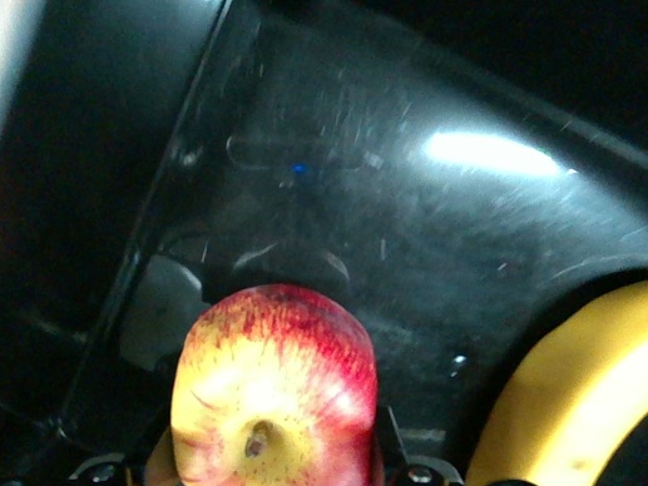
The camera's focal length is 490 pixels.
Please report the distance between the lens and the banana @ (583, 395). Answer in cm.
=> 17.9 cm
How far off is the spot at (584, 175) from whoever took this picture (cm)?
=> 20.0 cm
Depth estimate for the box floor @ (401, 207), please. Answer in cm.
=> 20.0 cm
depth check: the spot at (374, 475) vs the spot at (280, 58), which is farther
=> The spot at (280, 58)
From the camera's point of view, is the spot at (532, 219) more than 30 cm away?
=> No
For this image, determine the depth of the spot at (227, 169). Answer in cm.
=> 19.4 cm
